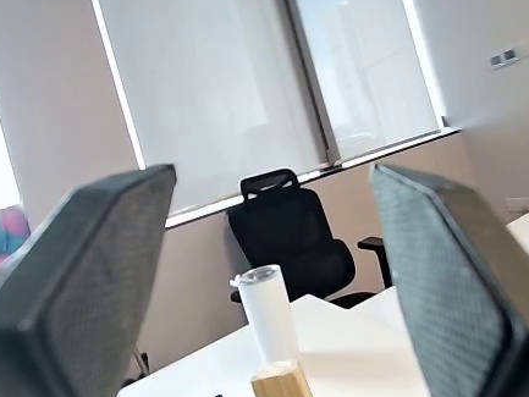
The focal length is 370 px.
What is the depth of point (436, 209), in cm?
7.0
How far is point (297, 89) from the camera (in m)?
2.141
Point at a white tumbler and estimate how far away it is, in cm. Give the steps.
Position in the image: (260, 286)
Endpoints: (248, 321), (290, 309)
Span in the image = √((290 - 248)² + (321 - 309)²) = 44 px
True span ≈ 8.0 cm
Distance from the camera = focal length × true span / span in the image = 370 × 8.0 / 44 = 67.3 cm
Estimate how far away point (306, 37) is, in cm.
218.0
